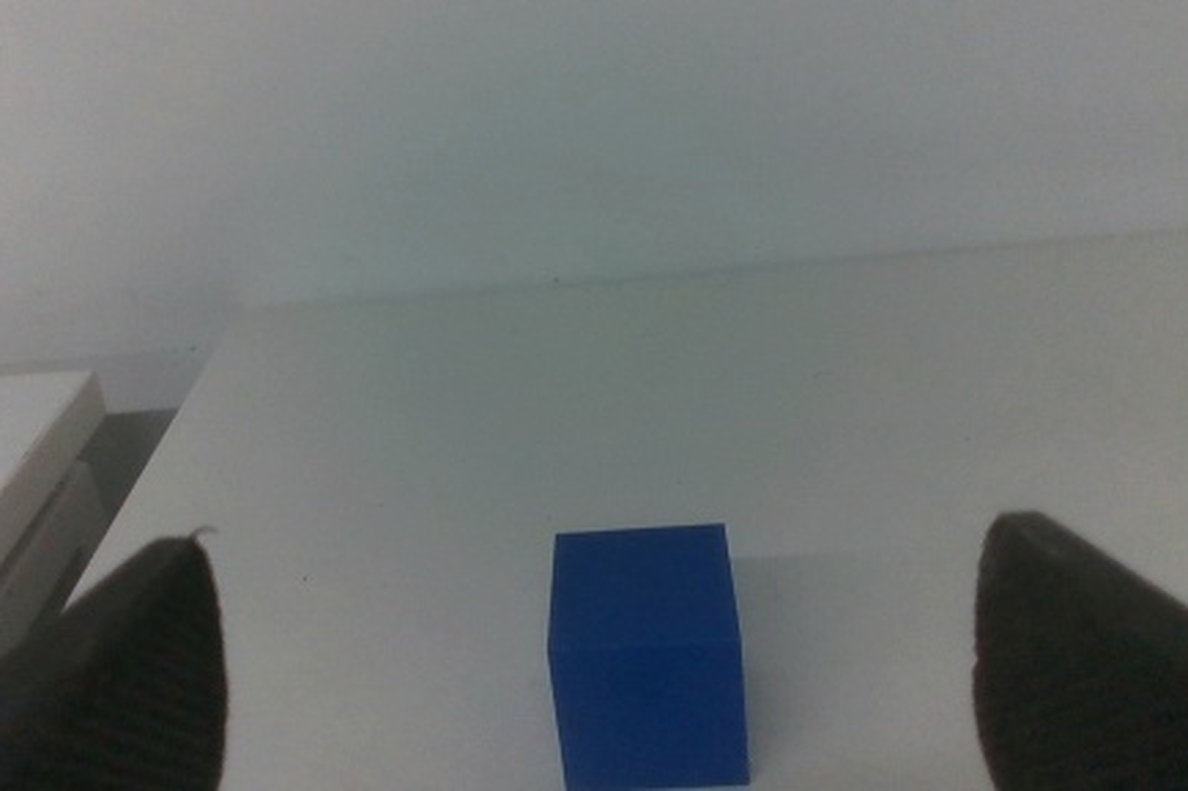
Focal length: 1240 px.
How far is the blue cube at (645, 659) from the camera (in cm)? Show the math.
Physical size ≈ 4.8 cm
Edge pixels: (548, 666), (739, 653)
Size in pixels = √((739 - 548)² + (666 - 653)²) = 191 px
Distance from the camera = focal length × physical size / size in pixels = 1240 × 4.8 / 191 = 31.2 cm
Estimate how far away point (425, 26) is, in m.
0.576
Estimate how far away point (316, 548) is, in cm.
45.2
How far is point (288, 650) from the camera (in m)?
0.404
